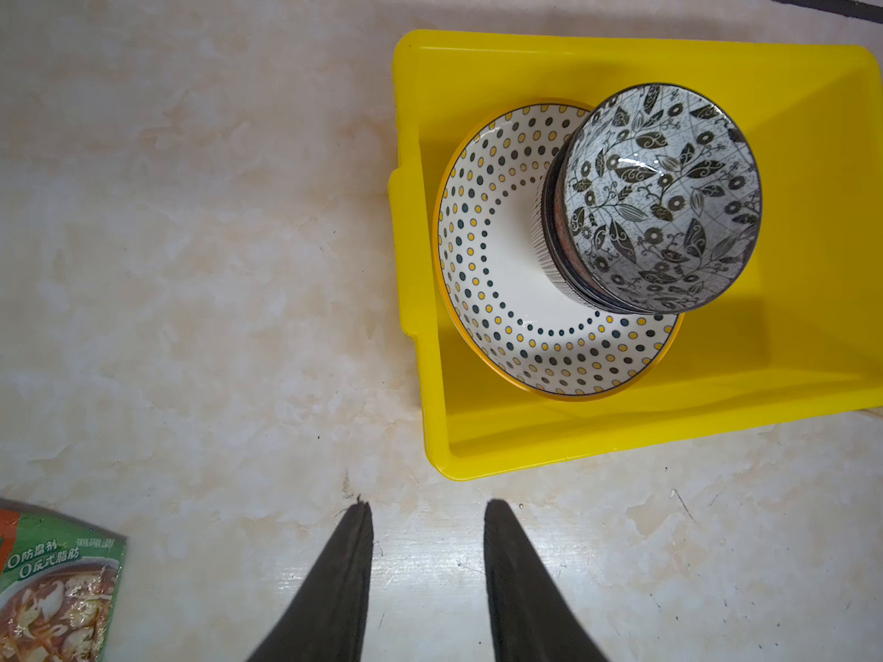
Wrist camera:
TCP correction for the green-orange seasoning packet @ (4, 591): 265 millimetres to the left and 164 millimetres down.
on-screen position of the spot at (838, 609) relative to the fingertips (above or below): Below.
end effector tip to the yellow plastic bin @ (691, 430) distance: 214 millimetres.
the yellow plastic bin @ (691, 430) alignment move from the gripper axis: 167 millimetres to the right and 74 millimetres down.
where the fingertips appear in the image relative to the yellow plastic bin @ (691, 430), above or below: Below.
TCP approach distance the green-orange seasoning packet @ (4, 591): 80 millimetres.
